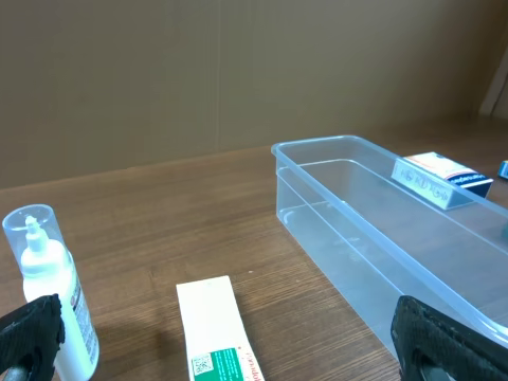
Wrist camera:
With respect to the fingers, the bottle is located on the left.
Projected onto the approach axis, the distance from the fingertips to the bottle comes to 0.103 m.
